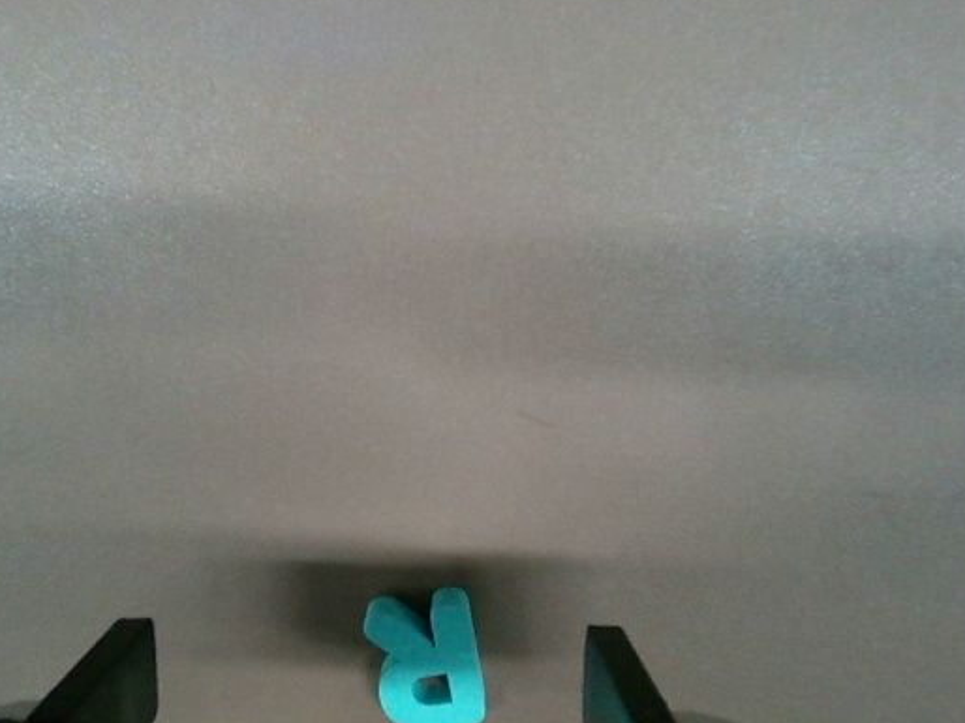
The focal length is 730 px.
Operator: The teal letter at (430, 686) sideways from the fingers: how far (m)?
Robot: right: 0.014 metres
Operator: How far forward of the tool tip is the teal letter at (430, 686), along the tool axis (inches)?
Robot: 0.7 inches
